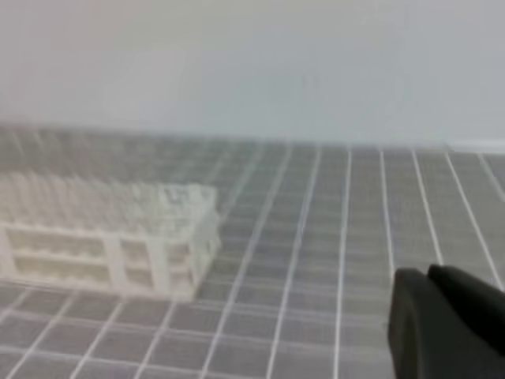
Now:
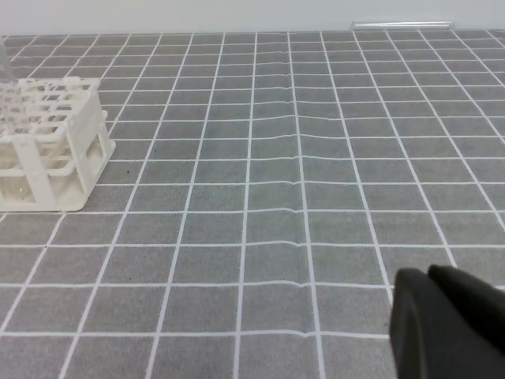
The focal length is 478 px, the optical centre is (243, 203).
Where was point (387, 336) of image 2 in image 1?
out of view
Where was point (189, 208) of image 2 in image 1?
[285, 307]
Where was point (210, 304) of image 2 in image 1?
out of view
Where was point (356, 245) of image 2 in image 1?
hidden
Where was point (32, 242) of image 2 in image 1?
[148, 323]
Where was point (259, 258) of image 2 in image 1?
[349, 367]
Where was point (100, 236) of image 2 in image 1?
[206, 325]
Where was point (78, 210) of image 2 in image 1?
[187, 300]
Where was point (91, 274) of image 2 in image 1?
[197, 361]
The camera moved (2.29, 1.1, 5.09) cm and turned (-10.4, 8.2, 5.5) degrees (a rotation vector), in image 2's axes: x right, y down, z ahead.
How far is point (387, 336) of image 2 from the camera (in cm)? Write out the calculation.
In image 1: out of view, so can't triangulate
Depth by eye ≈ 27.7 cm
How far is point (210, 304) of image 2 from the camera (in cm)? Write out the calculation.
In image 1: out of view, so can't triangulate
Depth by eye ≈ 30.2 cm
